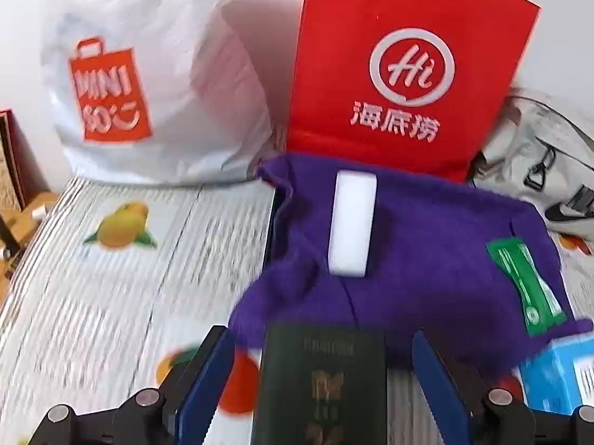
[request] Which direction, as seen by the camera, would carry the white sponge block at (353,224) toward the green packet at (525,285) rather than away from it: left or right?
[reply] right
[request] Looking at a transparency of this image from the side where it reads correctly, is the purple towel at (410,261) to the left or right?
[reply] right
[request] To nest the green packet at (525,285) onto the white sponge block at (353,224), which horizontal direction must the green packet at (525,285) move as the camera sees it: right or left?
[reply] left
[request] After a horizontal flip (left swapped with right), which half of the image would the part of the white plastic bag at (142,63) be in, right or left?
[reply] right
